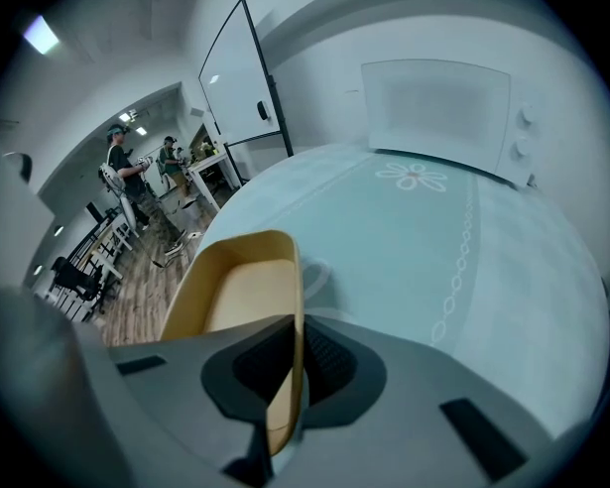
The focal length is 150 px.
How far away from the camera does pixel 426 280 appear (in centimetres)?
12.0

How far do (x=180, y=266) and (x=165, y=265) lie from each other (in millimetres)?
380

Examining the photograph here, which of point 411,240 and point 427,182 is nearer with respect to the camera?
point 411,240

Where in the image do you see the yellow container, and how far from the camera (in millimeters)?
[232, 293], 152 millimeters

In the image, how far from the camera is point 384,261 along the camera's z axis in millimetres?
146

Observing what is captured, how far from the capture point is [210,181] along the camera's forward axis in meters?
2.66

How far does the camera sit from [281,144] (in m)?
1.23

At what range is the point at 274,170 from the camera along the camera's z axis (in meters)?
0.46

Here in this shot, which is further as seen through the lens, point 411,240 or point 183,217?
point 183,217

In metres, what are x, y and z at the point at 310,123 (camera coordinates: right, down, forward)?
(0.045, -0.855, 0.894)

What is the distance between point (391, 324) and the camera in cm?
10.4

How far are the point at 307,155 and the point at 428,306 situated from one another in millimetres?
563

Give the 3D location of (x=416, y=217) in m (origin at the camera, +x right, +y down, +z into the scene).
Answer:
(0.153, -0.036, 0.177)

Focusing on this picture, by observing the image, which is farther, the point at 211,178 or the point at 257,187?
the point at 211,178

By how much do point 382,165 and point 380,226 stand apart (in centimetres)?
23.5

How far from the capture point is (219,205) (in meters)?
2.26

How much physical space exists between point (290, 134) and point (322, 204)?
4.035ft

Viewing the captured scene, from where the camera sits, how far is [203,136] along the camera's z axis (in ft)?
8.28
